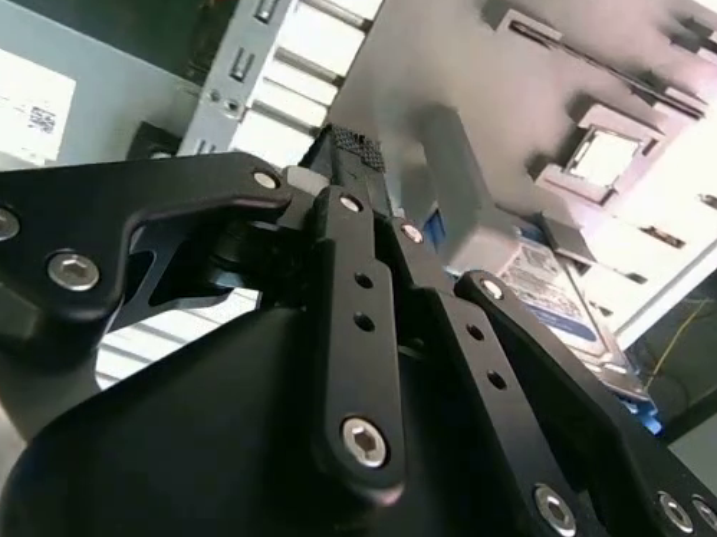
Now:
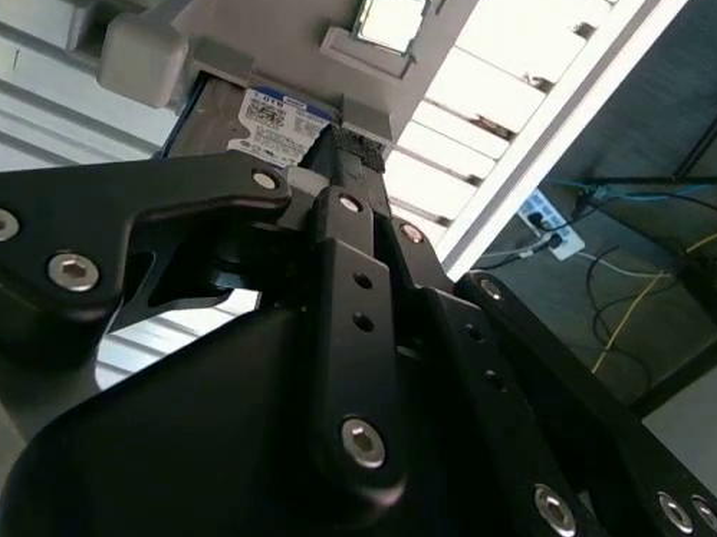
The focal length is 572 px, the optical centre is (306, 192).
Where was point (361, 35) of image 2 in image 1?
[574, 171]
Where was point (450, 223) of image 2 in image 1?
[610, 313]
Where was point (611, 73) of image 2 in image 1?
out of view
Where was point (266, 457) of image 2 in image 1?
on the gripper
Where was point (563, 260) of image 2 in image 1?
hidden
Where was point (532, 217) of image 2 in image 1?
hidden
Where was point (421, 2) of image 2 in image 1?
[633, 145]
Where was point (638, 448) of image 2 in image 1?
on the gripper
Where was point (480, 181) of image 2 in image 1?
[644, 280]
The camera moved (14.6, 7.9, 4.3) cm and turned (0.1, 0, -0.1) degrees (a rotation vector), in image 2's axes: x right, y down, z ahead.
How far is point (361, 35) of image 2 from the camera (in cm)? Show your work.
In image 1: (574, 171)
Lens distortion: small
Corrected for the turn = (574, 171) rotated by (-0.1, 0, 0.1) degrees = (574, 172)
Disparity in x = 574 − 361 = 213 px
Pixels from centre = 574 − 306 = 268 px
Depth = (focal length × move right − pixels from centre × move ahead) ÷ disparity = (572 × 14.6 − 268 × 4.3) ÷ 213 = (8351.2 − 1152.4) ÷ 213 = 7198.8 ÷ 213 = 33.8 cm
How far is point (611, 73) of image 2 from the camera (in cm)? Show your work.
In image 1: out of view, so can't triangulate
Depth ≈ 35.9 cm
